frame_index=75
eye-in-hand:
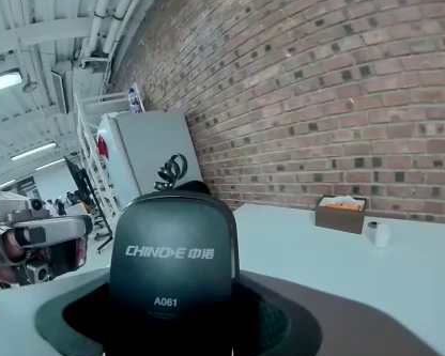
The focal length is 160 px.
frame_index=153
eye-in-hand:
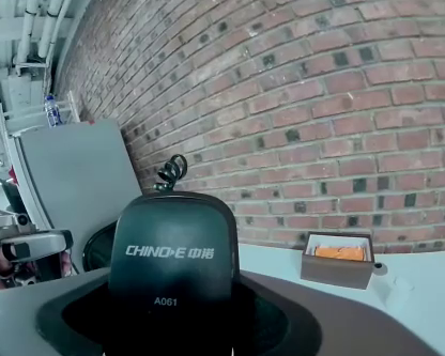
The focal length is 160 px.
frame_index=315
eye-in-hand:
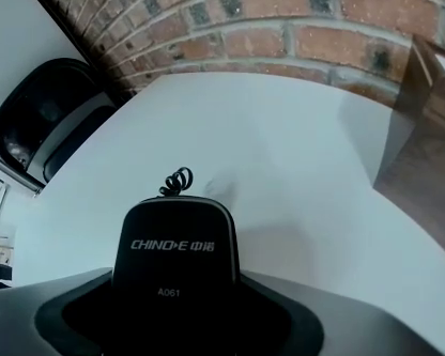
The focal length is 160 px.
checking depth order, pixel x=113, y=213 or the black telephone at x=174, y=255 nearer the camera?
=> the black telephone at x=174, y=255
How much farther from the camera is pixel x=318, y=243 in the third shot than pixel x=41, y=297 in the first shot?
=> 3.4 inches
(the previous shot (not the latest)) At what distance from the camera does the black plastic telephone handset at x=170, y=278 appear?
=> 2.8 inches
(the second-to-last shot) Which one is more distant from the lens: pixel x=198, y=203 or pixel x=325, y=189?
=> pixel x=325, y=189
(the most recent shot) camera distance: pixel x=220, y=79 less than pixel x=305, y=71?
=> no
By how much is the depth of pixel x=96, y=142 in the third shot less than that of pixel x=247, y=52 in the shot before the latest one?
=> 7.4 inches
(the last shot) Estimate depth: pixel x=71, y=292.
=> 1.7 inches
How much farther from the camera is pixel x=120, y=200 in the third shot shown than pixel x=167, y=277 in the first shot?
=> 4.1 inches
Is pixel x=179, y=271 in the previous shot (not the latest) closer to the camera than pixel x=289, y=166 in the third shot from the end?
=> yes
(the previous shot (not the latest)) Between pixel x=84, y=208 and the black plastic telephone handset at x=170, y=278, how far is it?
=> 29.3 inches
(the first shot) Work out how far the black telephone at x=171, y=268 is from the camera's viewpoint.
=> 2.9 inches
